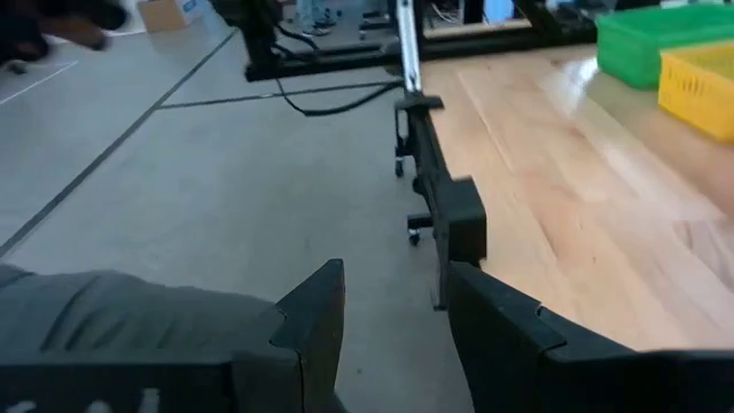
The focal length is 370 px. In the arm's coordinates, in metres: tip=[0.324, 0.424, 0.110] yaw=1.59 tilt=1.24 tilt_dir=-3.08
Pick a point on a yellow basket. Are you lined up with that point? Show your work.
Yellow basket: pixel (696, 73)
Going straight down, the gripper lands: below the image
Gap right in the image: about 0.291 m
Gap up in the image: about 0.277 m
Image right, in the arm's axes = (cos(yaw), sin(yaw)) = (cos(1.59), sin(1.59)) = (-0.019, 1.000)
Image up, in the arm's axes = (-sin(yaw), cos(yaw)) = (-1.000, -0.019)
Move = gap right * image right + gap up * image up = 0.291 * (-0.019, 1.000) + 0.277 * (-1.000, -0.019) = (-0.283, 0.286) m
New position = tip + move = (0.324, 0.424) + (-0.283, 0.286) = (0.041, 0.710) m
Length of the move = sqrt((-0.283)^2 + 0.286^2) = 0.402 m
Lined up (within 0.02 m)? 0.402 >= 0.02, so no
